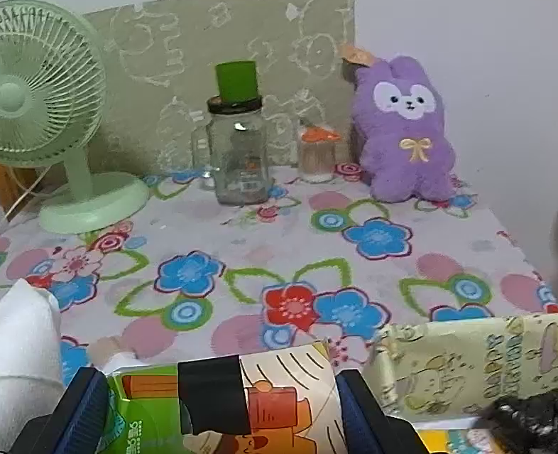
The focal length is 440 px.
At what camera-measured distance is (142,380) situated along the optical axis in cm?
11.1

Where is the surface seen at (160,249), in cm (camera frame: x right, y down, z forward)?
(-13.9, 2.6, 50.3)

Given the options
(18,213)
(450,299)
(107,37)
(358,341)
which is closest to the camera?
(358,341)

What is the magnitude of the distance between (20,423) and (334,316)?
32.1cm

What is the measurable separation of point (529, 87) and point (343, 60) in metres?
0.342

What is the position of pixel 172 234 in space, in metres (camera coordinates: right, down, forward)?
(-0.131, 0.008, 0.531)

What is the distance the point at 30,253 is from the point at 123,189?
6.50 inches

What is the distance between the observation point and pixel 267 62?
637mm

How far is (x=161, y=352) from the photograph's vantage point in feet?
1.172

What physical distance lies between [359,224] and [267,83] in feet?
0.888

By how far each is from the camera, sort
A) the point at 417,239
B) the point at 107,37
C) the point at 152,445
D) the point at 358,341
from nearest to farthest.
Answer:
the point at 152,445
the point at 358,341
the point at 417,239
the point at 107,37

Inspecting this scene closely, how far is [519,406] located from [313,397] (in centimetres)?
19.7

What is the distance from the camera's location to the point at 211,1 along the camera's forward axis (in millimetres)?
585

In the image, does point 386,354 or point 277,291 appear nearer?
point 386,354

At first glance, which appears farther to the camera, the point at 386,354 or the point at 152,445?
the point at 386,354

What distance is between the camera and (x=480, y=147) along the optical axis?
0.706 meters

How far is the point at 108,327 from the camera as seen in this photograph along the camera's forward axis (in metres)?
0.385

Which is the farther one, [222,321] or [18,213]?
[18,213]

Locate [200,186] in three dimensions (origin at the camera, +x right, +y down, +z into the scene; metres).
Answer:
(-0.117, -0.062, 0.651)

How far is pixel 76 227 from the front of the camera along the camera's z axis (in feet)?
1.812

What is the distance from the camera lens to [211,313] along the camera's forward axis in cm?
40.2

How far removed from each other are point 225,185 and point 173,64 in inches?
8.84

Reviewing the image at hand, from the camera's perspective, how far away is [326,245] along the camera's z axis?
494mm
